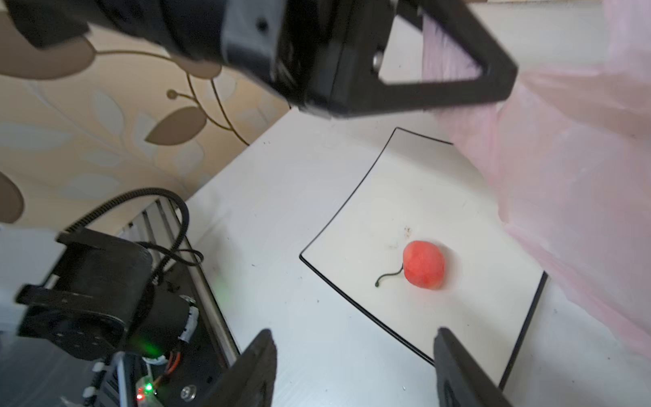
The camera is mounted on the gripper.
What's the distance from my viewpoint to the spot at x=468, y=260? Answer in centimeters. Roughly 24.7 cm.
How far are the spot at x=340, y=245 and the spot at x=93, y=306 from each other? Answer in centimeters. 22.2 cm
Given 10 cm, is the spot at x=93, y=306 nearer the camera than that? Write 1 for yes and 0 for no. 0
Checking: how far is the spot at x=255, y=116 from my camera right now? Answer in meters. The camera is 0.630 m from the spot at x=255, y=116.
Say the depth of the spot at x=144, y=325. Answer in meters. I'd estimate 0.299 m.
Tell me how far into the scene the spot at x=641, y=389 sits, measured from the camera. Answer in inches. It's roughly 6.4 in from the lens.
